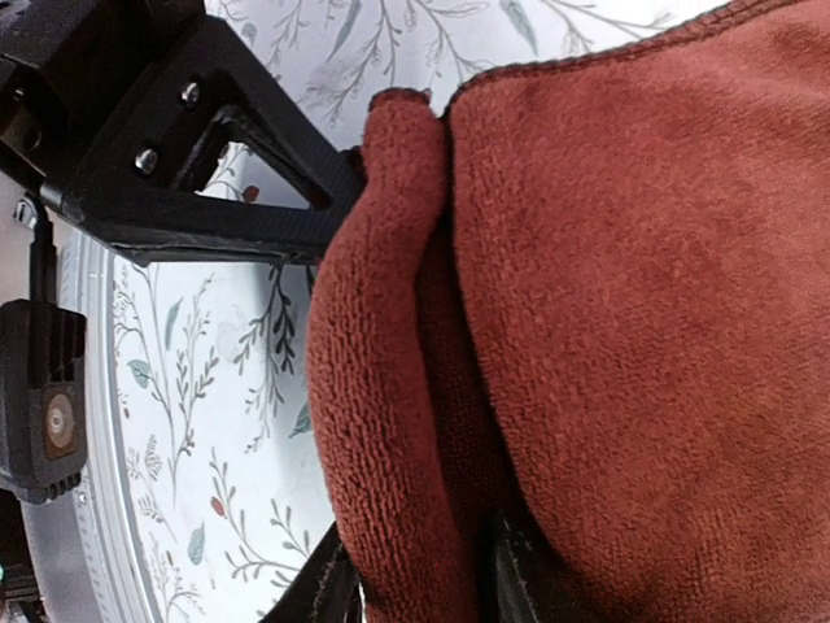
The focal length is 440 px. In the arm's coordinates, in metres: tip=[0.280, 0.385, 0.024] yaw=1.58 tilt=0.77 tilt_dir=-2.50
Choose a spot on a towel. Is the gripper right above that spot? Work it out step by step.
Towel: at (568, 323)
Going straight down, the gripper lands at: (422, 534)
Offset right in the image ≈ 0.033 m
Offset up in the image ≈ 0.047 m
Image right, in the arm's axes = (cos(yaw), sin(yaw)) = (cos(1.58), sin(1.58)) = (-0.009, 1.000)
Image up, in the arm's axes = (-sin(yaw), cos(yaw)) = (-1.000, -0.009)
Move = offset right × image right + offset up × image up = 0.033 × (-0.009, 1.000) + 0.047 × (-1.000, -0.009) = (-0.047, 0.033) m
Goal = tip + move = (0.280, 0.385) + (-0.047, 0.033) = (0.233, 0.418) m
Distance to move = √((-0.047)² + 0.033²) = 0.057 m
Lined up (within 0.02 m)? 0.057 ≥ 0.02, so no
